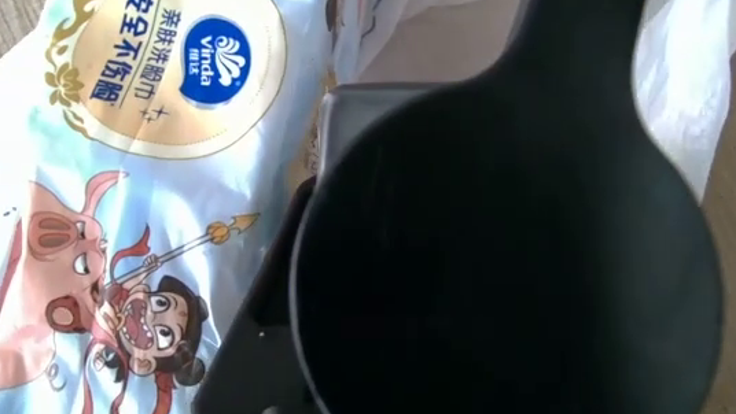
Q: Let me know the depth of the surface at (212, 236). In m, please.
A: 0.101 m
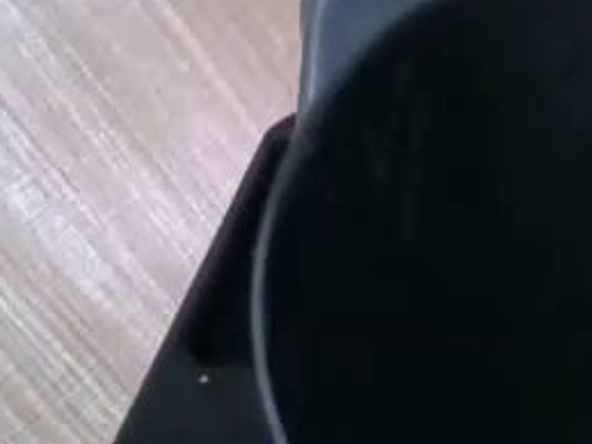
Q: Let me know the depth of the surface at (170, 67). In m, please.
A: 0.281 m
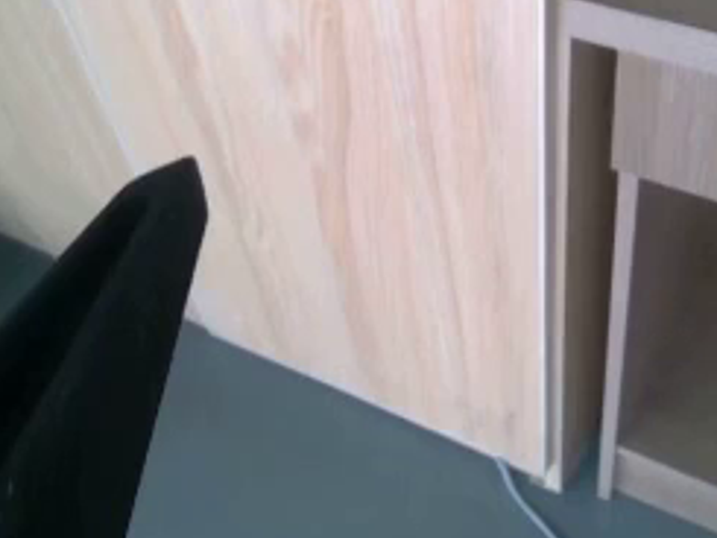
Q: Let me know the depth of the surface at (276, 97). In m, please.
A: 0.748 m
